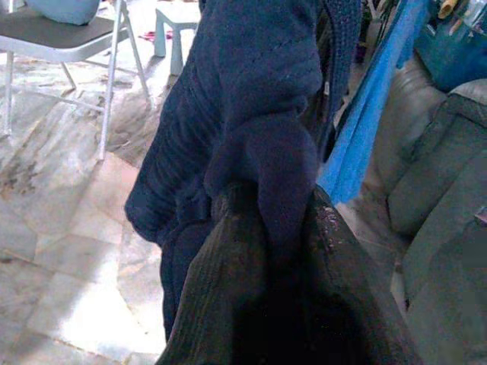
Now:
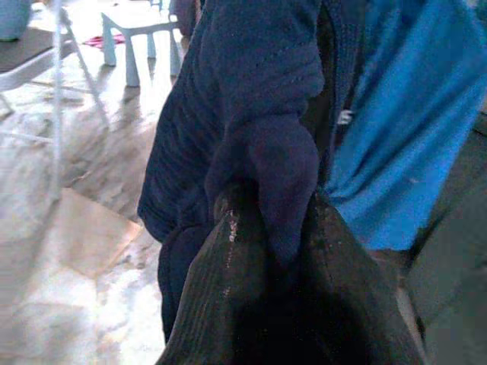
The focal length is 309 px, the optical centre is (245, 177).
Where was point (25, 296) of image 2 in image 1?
[68, 228]
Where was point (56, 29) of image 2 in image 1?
[116, 17]
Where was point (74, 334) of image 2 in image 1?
[101, 262]
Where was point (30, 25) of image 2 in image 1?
[96, 15]
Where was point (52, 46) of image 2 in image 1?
[112, 31]
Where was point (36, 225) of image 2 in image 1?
[83, 177]
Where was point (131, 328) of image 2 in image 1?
[146, 265]
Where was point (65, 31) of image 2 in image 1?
[123, 19]
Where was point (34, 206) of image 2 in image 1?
[83, 162]
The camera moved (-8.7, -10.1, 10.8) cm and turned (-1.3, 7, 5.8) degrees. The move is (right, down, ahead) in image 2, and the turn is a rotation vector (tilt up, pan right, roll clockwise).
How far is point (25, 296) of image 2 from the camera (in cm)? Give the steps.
In image 1: (68, 228)
Lens distortion: small
Corrected for the turn = (68, 228) rotated by (1.3, -7, -5.8) degrees = (21, 246)
Shift in y = 246 − 296 = -50 px
Pixels from centre = 246 − 177 = 69 px
Depth = (focal length × move down − pixels from centre × move ahead) ÷ shift = (309 × (-10.1) − 69 × 10.8) ÷ (-50) = (-3120.9 − 745.2) ÷ (-50) = -3866.1 ÷ (-50) = 77.3 cm
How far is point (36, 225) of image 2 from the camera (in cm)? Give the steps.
In image 1: (83, 177)
Lens distortion: small
Corrected for the turn = (83, 177) rotated by (1.3, -7, -5.8) degrees = (32, 189)
Shift in y = 189 − 225 = -36 px
Pixels from centre = 189 − 177 = 12 px
Depth = (focal length × move down − pixels from centre × move ahead) ÷ shift = (309 × (-10.1) − 12 × 10.8) ÷ (-36) = (-3120.9 − 129.6) ÷ (-36) = -3250.5 ÷ (-36) = 90.3 cm
